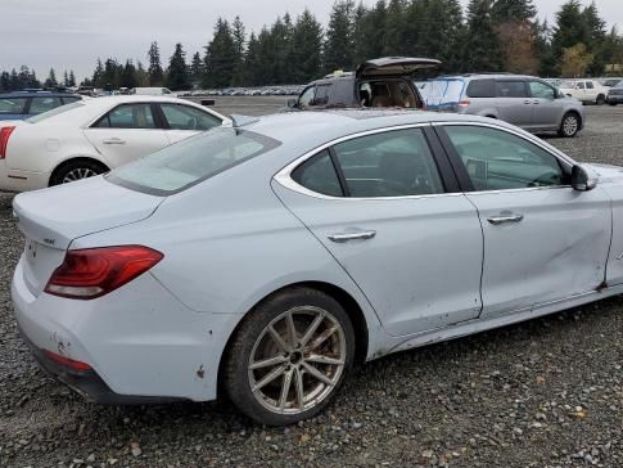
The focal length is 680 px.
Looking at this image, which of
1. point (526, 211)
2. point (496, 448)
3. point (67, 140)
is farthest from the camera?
point (67, 140)

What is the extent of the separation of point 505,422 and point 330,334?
97 cm

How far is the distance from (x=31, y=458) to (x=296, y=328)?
1.32 metres

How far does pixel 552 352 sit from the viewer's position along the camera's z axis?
408cm

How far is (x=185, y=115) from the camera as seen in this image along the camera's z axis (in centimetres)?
938

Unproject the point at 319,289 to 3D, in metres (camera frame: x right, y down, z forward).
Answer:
(0.04, 0.27, 3.31)

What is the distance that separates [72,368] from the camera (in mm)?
2953

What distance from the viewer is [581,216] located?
418 cm

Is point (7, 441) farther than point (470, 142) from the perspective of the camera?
No

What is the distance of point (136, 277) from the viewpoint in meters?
2.91

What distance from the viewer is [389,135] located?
373 centimetres

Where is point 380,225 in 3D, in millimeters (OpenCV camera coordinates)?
(352, -42, 3444)

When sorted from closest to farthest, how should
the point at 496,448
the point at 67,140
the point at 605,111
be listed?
the point at 496,448, the point at 67,140, the point at 605,111

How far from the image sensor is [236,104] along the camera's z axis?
55.5m

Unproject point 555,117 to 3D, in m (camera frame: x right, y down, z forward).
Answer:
(6.36, -3.03, 17.52)

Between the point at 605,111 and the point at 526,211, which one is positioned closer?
the point at 526,211

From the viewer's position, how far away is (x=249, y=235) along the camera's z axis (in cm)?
313

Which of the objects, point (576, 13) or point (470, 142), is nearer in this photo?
point (470, 142)

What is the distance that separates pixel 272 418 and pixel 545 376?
1594mm

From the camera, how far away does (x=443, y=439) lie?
321cm

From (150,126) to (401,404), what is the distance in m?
6.48

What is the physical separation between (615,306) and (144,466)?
11.3 ft

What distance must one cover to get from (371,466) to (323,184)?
136cm
